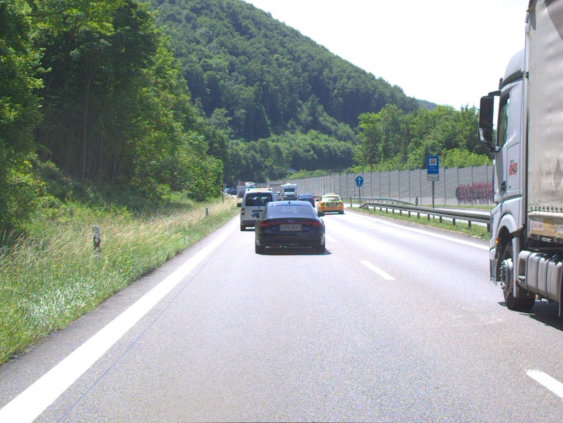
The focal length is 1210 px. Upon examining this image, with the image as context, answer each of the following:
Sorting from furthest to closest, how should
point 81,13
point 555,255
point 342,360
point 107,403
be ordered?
point 81,13 → point 555,255 → point 342,360 → point 107,403

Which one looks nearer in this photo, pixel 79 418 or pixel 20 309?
pixel 79 418

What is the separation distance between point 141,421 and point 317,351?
3773 millimetres

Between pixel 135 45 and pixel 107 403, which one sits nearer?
pixel 107 403

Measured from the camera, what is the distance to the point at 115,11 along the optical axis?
6872cm

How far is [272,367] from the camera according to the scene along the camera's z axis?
426 inches

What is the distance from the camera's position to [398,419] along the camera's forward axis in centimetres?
833

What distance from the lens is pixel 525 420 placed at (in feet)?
27.5

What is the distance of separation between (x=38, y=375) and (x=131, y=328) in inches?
151

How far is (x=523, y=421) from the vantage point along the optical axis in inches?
329

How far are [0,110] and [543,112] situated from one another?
18.4 metres

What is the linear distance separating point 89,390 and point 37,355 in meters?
2.21

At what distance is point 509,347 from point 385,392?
3560 millimetres

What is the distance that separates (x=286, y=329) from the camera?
13975 millimetres

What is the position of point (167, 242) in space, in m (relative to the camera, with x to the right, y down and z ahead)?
(-2.76, 0.74, 29.23)

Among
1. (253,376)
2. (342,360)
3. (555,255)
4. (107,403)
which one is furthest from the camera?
(555,255)

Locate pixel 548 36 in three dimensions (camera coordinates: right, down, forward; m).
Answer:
(3.24, -2.11, 14.68)

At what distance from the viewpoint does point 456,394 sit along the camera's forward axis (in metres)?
9.38

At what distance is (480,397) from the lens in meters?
9.22

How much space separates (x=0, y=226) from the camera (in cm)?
2760

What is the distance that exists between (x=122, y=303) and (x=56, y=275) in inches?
41.5

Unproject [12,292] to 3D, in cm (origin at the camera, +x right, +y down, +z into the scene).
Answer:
(-318, 95, 1425)
